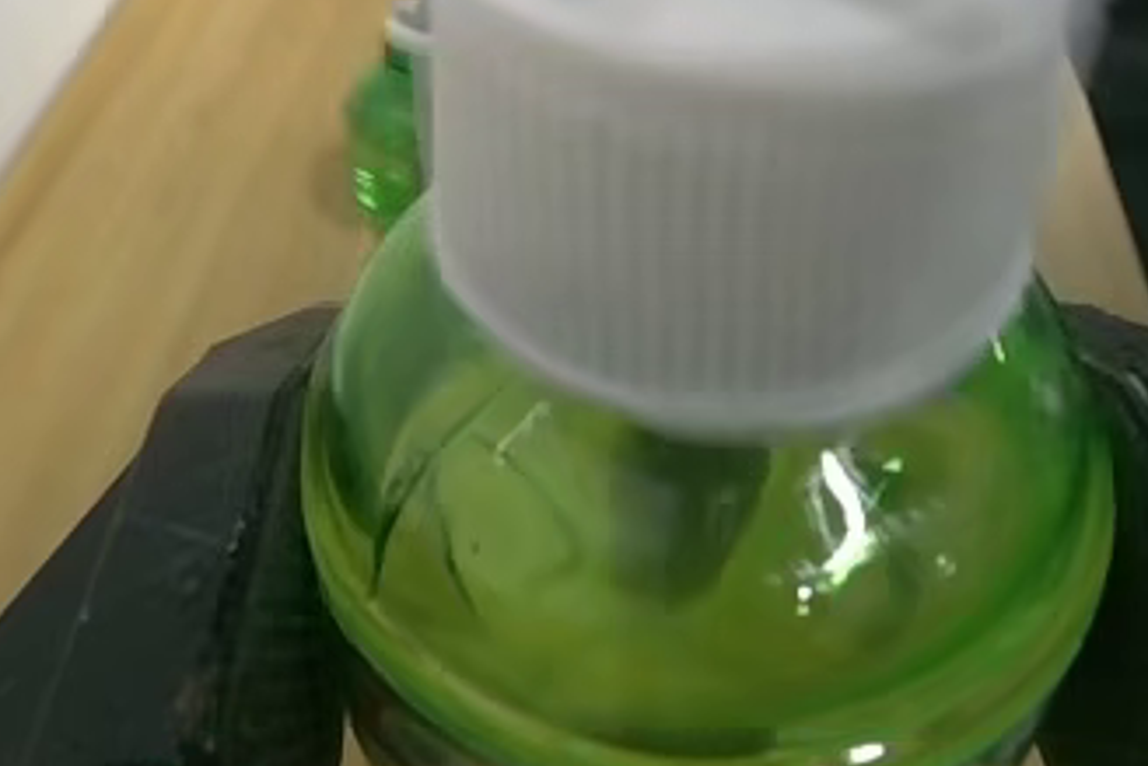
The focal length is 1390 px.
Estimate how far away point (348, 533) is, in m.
0.068
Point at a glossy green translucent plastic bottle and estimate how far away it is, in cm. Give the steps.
Location: (698, 704)
Edge pixels: (316, 562), (1065, 665)
Span in the image = sqrt((1065 - 316)^2 + (665 - 562)^2) = 756 px
Actual span: about 3.7 cm
Depth = focal length * actual span / span in the image = 1390 * 3.7 / 756 = 6.8 cm
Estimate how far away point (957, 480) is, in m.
0.066
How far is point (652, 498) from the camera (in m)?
0.062
